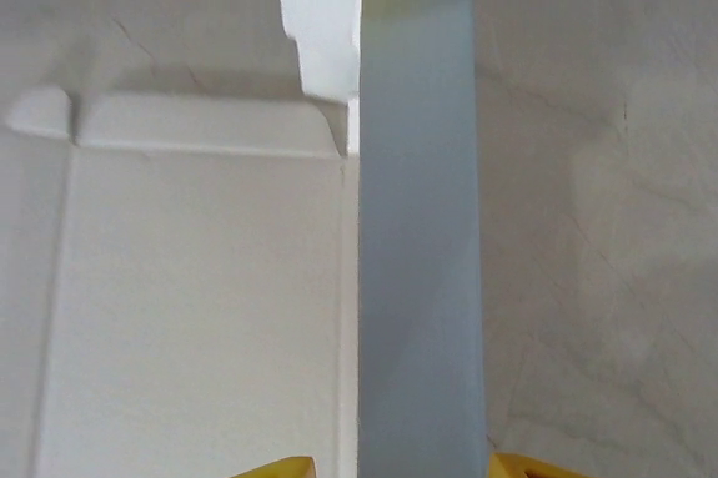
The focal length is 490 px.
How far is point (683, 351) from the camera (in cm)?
26.0
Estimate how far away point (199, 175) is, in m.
0.241
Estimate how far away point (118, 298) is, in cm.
22.8
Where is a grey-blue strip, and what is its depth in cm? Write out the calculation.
Position in the image: (422, 458)
Endpoints: (361, 297), (478, 297)
Size in the image = 478 - 361 = 117 px
True size ≈ 2.7 cm
Distance = focal length · true size / size in the image = 490 · 2.7 / 117 = 11.3 cm
